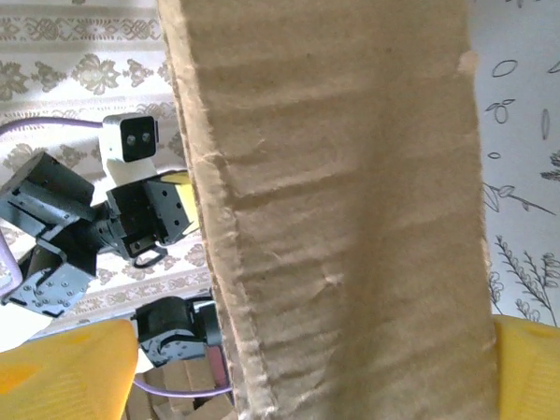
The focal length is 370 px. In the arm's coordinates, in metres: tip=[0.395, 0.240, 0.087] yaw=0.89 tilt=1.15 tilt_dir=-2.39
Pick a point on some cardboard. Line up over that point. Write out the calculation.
Cardboard: pixel (324, 96)
Spot straight below the gripper: (509, 268)
Offset right in the image ≈ 0.009 m, after correcting for the viewing angle (in raw pixels, the point is left of the landing spot)
Offset up in the image ≈ 0.059 m
Image right, in the arm's axes = (cos(yaw), sin(yaw)) = (cos(0.89), sin(0.89)) = (0.629, 0.777)
Image up, in the arm's axes = (-sin(yaw), cos(yaw)) = (-0.777, 0.629)
Move = offset right * image right + offset up * image up = 0.009 * (0.629, 0.777) + 0.059 * (-0.777, 0.629) = (-0.040, 0.044) m
Target = tip + move = (0.395, 0.240) + (-0.040, 0.044) = (0.355, 0.284) m
Distance to move = sqrt((-0.040)^2 + 0.044^2) = 0.059 m
Lined up before the move (within 0.02 m)? 0.059 >= 0.02, so no
